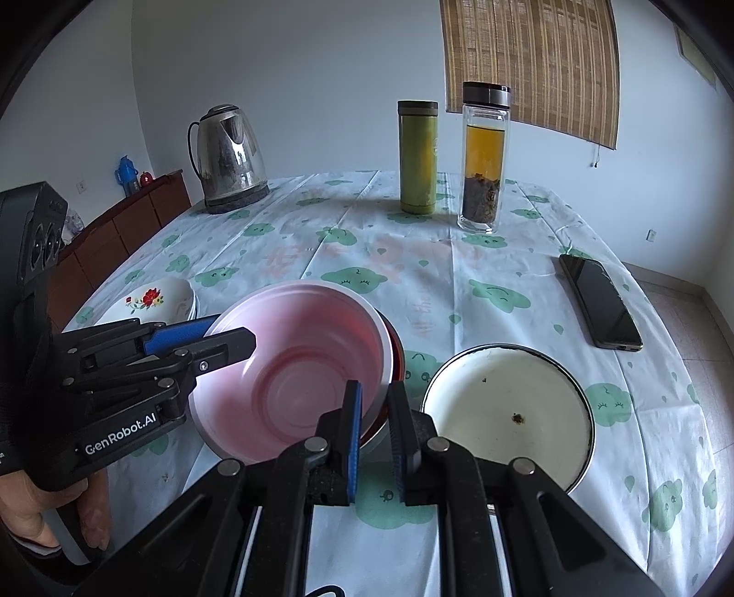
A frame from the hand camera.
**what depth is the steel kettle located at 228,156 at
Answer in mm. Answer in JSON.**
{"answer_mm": 481}

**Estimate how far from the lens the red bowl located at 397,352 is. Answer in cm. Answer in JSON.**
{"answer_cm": 14.8}

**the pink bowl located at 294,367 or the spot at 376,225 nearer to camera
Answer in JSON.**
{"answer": "pink bowl located at 294,367"}

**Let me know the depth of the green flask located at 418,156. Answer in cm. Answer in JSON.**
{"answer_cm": 37.0}

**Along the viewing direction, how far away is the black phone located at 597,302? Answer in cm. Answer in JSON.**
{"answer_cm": 24.5}

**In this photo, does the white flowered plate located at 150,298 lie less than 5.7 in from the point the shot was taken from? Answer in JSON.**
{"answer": false}

